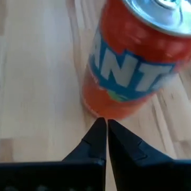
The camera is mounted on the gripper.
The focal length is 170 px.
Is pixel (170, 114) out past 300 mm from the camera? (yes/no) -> no
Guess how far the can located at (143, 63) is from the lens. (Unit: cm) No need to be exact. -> 10 cm from the camera.
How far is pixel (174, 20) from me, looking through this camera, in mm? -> Estimated at 89 mm.
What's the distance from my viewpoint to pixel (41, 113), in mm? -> Roughly 176 mm.
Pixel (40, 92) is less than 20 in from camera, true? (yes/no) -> yes
